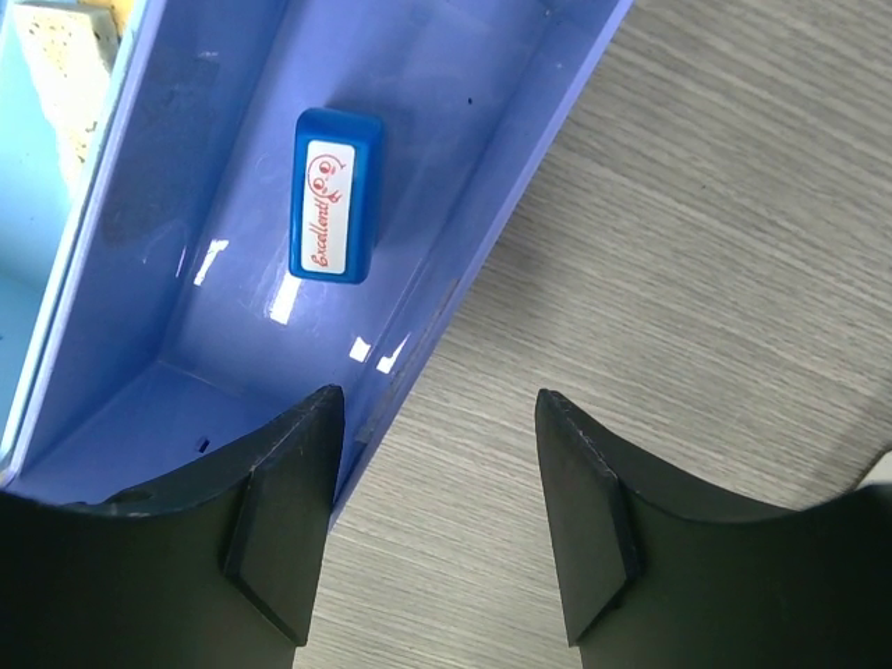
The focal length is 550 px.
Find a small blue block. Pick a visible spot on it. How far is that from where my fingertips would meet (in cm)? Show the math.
Where the fingertips would meet: at (437, 399), depth ≈ 14.9 cm
Small blue block: at (339, 145), depth ≈ 11.8 cm
Forward = object depth - fingertip depth = 11.8 - 14.9 = -3.1 cm
Right of the fingertips ≈ -2.1 cm
Down from the fingertips ≈ -5.9 cm
Total distance = sqrt(forward^2 + right^2 + down^2) = sqrt((-3.1)^2 + (-2.1)^2 + (-5.9)^2) = 7.0 cm
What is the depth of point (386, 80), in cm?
16.3
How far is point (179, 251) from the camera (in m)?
0.164
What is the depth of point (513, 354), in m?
0.196
